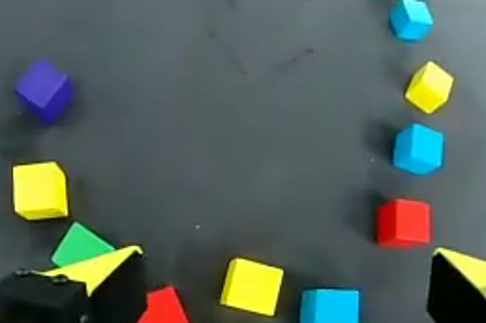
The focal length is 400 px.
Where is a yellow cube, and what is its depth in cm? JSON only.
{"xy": [254, 284], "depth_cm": 22.1}
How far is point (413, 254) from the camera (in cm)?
29.1
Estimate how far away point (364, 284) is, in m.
0.269
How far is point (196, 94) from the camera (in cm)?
30.2
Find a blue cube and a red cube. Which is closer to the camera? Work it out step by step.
Blue cube: at (421, 143), depth ~ 30.5 cm
Red cube: at (404, 218), depth ~ 27.0 cm
Depths: 27.0 < 30.5
Closer: red cube
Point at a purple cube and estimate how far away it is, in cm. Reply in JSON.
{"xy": [45, 91], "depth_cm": 23.6}
